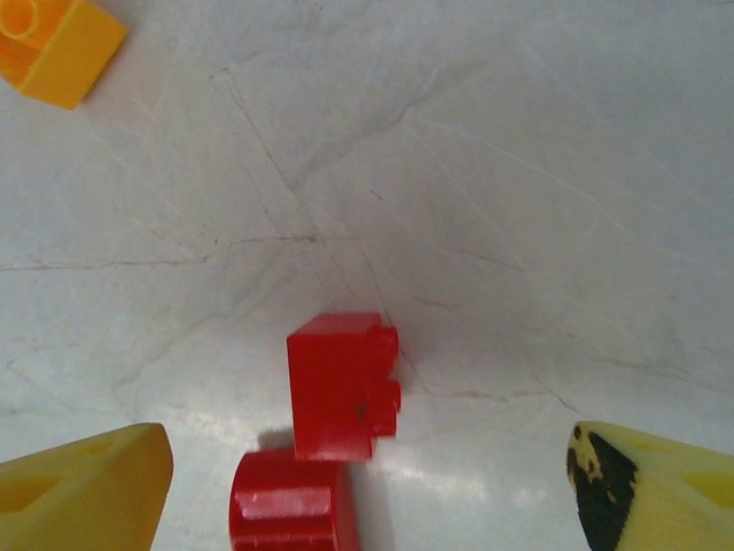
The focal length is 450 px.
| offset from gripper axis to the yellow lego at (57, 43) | Left by 8.5 cm, up by 7.6 cm |
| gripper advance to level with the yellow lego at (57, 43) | 6.9 cm |
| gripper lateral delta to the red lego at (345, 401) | Left by 0.5 cm |
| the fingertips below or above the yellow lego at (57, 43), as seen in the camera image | Below |
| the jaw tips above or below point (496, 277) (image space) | Below |
